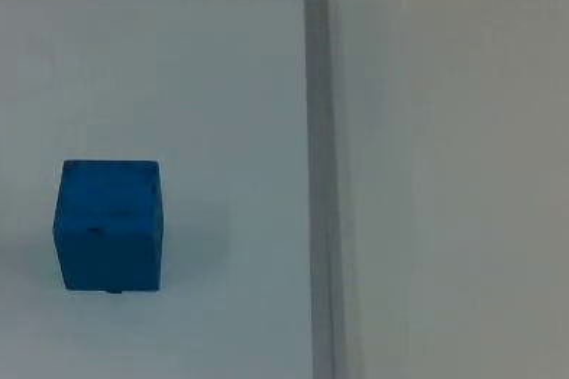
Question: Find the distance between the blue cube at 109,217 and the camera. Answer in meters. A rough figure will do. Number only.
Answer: 0.43

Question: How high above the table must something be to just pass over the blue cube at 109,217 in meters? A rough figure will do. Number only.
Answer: 0.06

